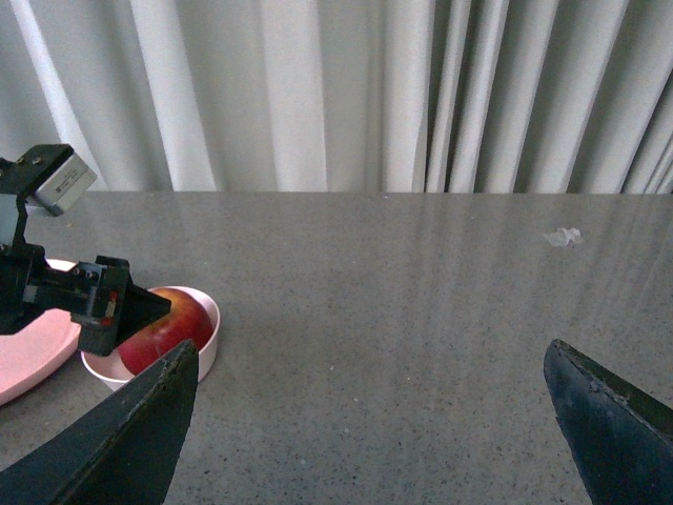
On the wrist camera, does the arm need to shift up or down to be pointed dead at the bowl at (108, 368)?
down
How far away from the fingertips is the plate at (34, 352)? Answer in cm. Roughly is fine.
44 cm
Is the apple positioned to the left or right of the gripper in this frame?
left
Quick one: depth of the apple? Answer in cm. Roughly is fine.
36 cm
The bowl, left of the hand or right of it?
left
